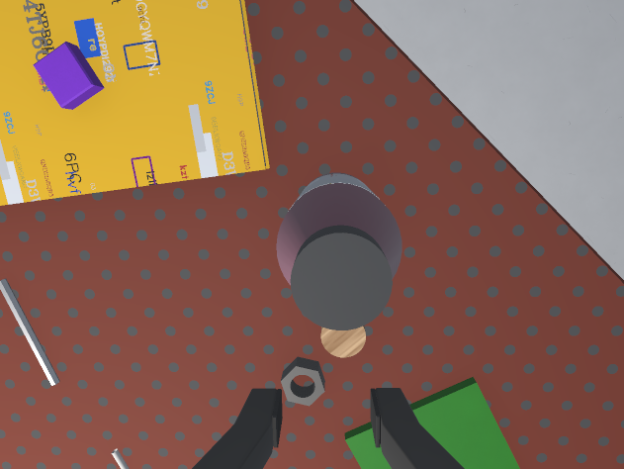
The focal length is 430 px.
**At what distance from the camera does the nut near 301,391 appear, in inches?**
Estimated at 11.4in.

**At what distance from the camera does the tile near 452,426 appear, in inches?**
Estimated at 11.3in.

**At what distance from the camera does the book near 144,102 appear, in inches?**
Estimated at 9.7in.

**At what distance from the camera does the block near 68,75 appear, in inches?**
Estimated at 9.2in.

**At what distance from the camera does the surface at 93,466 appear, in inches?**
Estimated at 12.4in.

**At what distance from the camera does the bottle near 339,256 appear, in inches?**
Estimated at 4.9in.

